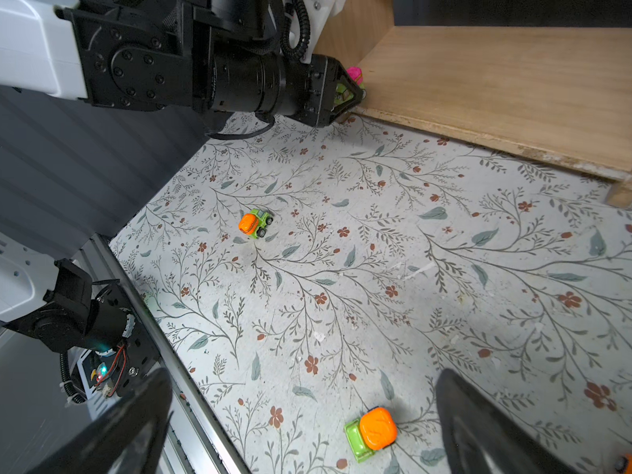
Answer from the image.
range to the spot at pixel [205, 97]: 23.6cm
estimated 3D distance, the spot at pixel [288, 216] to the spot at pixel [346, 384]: 24.5cm
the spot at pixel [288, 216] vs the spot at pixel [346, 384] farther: the spot at pixel [288, 216]
